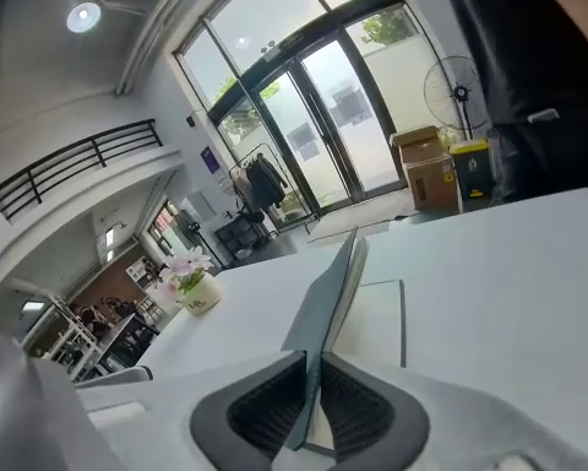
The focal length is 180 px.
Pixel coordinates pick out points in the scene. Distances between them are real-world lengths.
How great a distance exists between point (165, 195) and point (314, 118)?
4.164 m

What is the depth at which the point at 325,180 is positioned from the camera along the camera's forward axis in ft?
9.753

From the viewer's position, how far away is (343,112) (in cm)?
234.5

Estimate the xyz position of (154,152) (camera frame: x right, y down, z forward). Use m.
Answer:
(-2.703, -1.653, 3.126)

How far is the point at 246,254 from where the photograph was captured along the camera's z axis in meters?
3.565

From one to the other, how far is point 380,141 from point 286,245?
2.084 metres

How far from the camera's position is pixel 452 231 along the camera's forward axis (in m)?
0.250

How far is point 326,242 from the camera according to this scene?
230.3cm

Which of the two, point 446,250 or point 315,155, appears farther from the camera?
point 315,155

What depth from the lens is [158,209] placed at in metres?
5.112

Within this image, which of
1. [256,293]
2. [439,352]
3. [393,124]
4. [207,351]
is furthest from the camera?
[393,124]

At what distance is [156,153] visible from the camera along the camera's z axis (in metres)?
3.140

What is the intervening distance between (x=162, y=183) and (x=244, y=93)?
9.658 feet

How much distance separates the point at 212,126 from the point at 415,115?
3296mm

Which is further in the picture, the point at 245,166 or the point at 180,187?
the point at 180,187

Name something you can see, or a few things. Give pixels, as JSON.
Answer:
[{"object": "cover", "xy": [326, 301]}]

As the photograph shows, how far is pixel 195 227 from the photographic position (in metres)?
3.293

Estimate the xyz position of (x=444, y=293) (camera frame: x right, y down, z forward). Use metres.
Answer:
(0.180, 0.066, 0.173)
